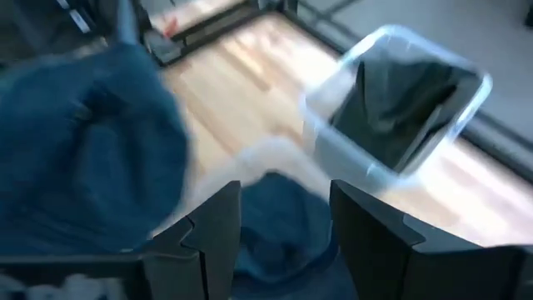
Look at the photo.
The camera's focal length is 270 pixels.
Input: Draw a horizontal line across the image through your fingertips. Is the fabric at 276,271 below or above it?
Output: below
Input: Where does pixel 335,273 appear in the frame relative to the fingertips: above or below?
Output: below
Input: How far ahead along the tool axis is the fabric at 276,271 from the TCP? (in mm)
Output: 188 mm
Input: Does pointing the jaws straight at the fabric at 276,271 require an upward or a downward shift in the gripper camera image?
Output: down
